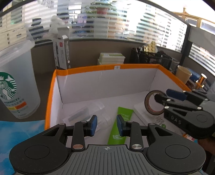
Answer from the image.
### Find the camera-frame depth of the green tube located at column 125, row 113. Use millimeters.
approx. 243 millimeters

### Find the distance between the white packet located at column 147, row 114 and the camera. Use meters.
approx. 0.228 meters

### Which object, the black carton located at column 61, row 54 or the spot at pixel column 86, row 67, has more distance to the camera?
the black carton located at column 61, row 54

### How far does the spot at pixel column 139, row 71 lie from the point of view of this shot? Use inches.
approx. 10.2 inches

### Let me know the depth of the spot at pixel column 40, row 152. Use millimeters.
approx. 46 millimeters

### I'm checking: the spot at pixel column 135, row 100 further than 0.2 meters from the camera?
yes

